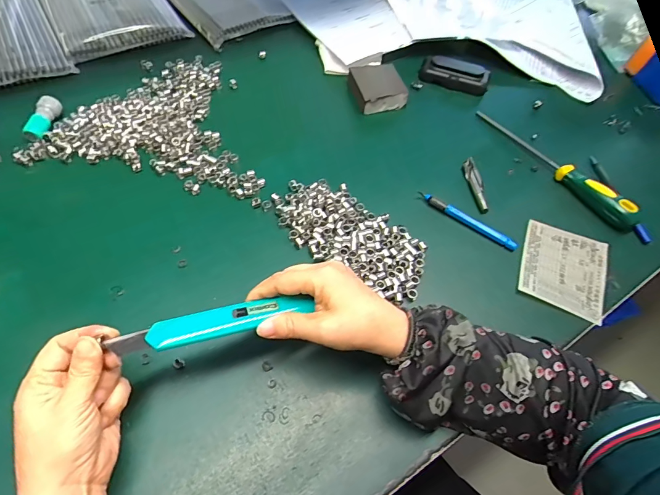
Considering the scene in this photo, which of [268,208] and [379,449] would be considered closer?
[379,449]

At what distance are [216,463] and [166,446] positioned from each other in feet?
0.14

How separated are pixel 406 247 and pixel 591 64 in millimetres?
475

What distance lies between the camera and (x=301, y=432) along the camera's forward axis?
322 millimetres

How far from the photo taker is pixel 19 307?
35.9 cm

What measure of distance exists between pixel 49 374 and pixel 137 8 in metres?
0.63

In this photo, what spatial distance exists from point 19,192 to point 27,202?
22mm

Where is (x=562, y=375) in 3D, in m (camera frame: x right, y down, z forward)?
(0.180, 0.099, 0.295)

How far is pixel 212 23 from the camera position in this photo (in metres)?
0.63

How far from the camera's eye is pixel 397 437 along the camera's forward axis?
32.9 cm

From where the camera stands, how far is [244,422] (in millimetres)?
323

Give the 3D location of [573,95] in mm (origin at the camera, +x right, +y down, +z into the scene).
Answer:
(399, -249, 627)

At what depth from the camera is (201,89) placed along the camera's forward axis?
55.2cm

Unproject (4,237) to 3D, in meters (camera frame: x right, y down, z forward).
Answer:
(-0.337, -0.011, 0.394)

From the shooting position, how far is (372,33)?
61.9 centimetres

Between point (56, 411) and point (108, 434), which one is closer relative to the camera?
point (56, 411)

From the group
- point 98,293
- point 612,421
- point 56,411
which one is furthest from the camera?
point 98,293

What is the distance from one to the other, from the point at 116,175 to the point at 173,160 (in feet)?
0.22

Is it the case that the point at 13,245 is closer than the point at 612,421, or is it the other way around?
the point at 612,421

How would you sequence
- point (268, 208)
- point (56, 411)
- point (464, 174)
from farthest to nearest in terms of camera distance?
point (464, 174), point (268, 208), point (56, 411)

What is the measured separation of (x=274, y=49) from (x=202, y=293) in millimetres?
453

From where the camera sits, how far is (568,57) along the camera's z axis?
644 millimetres

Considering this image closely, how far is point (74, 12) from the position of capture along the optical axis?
2.028ft
